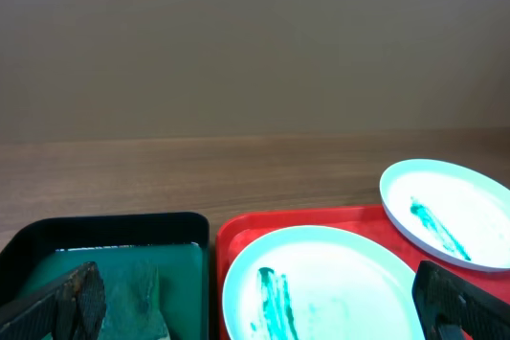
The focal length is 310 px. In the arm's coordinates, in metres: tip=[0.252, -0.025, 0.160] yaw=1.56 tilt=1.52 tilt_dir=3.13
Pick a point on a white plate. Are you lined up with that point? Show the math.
White plate: at (457, 214)
Spot straight below the gripper: below the image
Gap right in the image ≈ 0.260 m
Gap up in the image ≈ 0.251 m
Image right, in the arm's axes = (cos(yaw), sin(yaw)) = (cos(1.56), sin(1.56)) = (0.011, 1.000)
Image up, in the arm's axes = (-sin(yaw), cos(yaw)) = (-1.000, 0.011)
Move = gap right × image right + gap up × image up = 0.260 × (0.011, 1.000) + 0.251 × (-1.000, 0.011) = (-0.248, 0.263) m
Target = tip + move = (0.252, -0.025) + (-0.248, 0.263) = (0.004, 0.238) m
Distance to move = √((-0.248)² + 0.263²) = 0.361 m
Lined up (within 0.02 m)? 0.361 ≥ 0.02, so no
